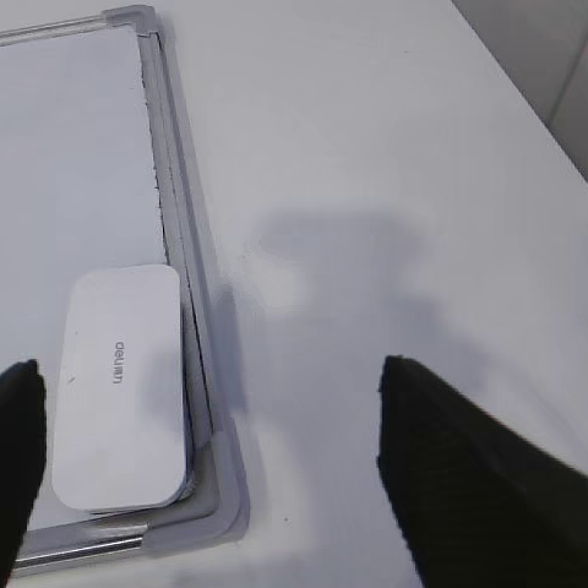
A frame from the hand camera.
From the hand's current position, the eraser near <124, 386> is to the left.
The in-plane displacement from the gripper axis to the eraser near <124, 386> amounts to 39 mm left and 97 mm down.
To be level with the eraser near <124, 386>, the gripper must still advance 143 mm.
